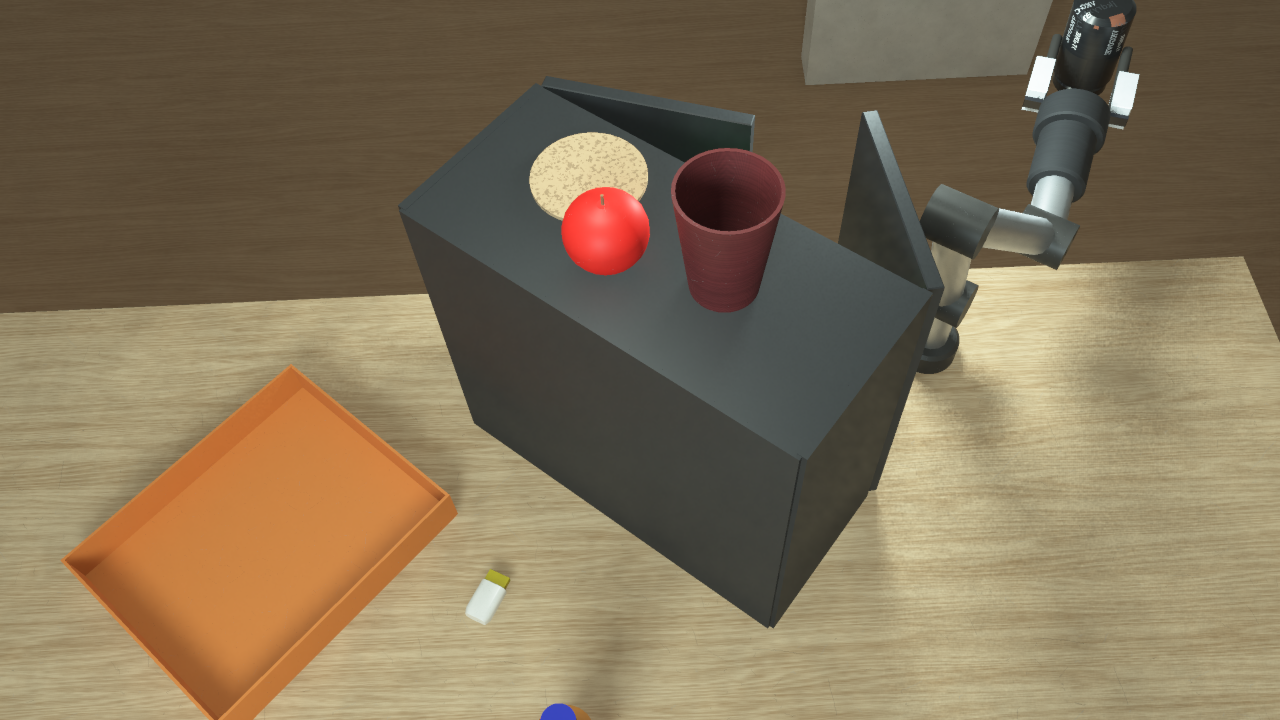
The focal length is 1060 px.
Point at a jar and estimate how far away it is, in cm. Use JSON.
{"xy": [1092, 43], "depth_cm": 121.6}
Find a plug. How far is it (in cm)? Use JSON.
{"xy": [487, 597], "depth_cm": 108.4}
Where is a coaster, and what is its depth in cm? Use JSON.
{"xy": [585, 170], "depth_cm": 91.4}
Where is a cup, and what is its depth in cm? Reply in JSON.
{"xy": [726, 205], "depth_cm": 81.6}
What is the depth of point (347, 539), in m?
1.141
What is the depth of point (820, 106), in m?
2.775
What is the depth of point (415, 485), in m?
1.173
